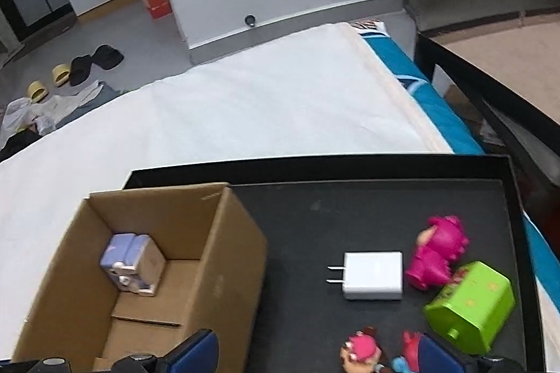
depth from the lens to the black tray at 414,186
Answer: around 15.6 in
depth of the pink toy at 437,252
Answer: around 12.6 in
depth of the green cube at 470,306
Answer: around 10.6 in
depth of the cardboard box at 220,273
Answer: around 10.4 in
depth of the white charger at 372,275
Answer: around 12.9 in
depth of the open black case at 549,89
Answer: around 19.0 in
